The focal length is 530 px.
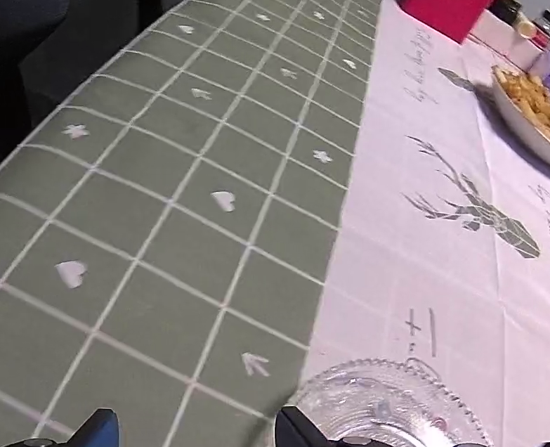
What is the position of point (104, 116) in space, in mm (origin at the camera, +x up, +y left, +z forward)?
(71, 107, 321)

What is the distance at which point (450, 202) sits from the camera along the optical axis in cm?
43.0

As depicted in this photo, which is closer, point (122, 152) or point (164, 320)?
point (164, 320)

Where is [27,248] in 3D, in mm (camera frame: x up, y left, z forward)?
(-10, 119, 233)

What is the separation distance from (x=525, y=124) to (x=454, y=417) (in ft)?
1.39

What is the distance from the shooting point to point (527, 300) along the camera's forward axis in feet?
1.28

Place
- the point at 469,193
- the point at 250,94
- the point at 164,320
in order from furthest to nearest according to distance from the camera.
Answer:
the point at 469,193, the point at 250,94, the point at 164,320

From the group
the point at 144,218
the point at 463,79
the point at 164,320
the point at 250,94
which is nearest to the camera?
the point at 164,320

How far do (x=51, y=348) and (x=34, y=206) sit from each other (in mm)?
83

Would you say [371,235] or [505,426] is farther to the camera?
[371,235]

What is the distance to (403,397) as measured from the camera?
0.27 m

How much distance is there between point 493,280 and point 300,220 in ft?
0.56

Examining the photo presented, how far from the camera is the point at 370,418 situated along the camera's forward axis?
0.25 metres

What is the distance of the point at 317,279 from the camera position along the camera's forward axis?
0.30 m

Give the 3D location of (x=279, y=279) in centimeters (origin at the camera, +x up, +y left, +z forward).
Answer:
(-3.1, -0.3, 28.9)

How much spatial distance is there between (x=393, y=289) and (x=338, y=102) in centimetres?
19.9

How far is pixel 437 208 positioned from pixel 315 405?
22.9 cm

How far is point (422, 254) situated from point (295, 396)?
167 millimetres

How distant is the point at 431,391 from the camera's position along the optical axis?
0.28 metres

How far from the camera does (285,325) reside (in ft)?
0.88

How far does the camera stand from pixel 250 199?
12.69 inches

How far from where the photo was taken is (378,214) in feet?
1.22

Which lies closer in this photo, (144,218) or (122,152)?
(144,218)
